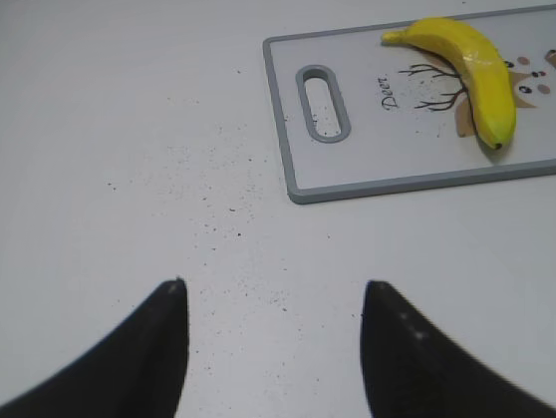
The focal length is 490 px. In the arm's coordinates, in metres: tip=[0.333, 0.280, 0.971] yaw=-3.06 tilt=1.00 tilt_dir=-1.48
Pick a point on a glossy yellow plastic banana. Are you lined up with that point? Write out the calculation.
Glossy yellow plastic banana: pixel (452, 39)
Where the gripper would land if it went straight down: below the picture
Offset right in the picture ≈ 0.174 m
Offset up in the picture ≈ 0.358 m
Picture right, in the arm's axes = (cos(yaw), sin(yaw)) = (cos(-3.06), sin(-3.06)) = (-0.997, -0.082)
Picture up, in the arm's axes = (-sin(yaw), cos(yaw)) = (0.082, -0.997)
Move = offset right × picture right + offset up × picture up = 0.174 × (-0.997, -0.082) + 0.358 × (0.082, -0.997) = (-0.144, -0.371) m
Goal = tip + move = (0.333, 0.280) + (-0.144, -0.371) = (0.189, -0.091) m
Length of the move = √((-0.144)² + (-0.371)²) = 0.398 m
Lined up (within 0.02 m)? 0.398 ≥ 0.02, so no
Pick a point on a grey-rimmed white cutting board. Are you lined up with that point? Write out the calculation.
Grey-rimmed white cutting board: pixel (401, 144)
Where the gripper would land if it went straight down: below the picture
Offset right in the picture ≈ 0.114 m
Offset up in the picture ≈ 0.246 m
Picture right, in the arm's axes = (cos(yaw), sin(yaw)) = (cos(-3.06), sin(-3.06)) = (-0.997, -0.082)
Picture up, in the arm's axes = (-sin(yaw), cos(yaw)) = (0.082, -0.997)
Move = offset right × picture right + offset up × picture up = 0.114 × (-0.997, -0.082) + 0.246 × (0.082, -0.997) = (-0.093, -0.255) m
Goal = tip + move = (0.333, 0.280) + (-0.093, -0.255) = (0.240, 0.025) m
Length of the move = √((-0.093)² + (-0.255)²) = 0.271 m
Lined up (within 0.02 m)? 0.271 ≥ 0.02, so no
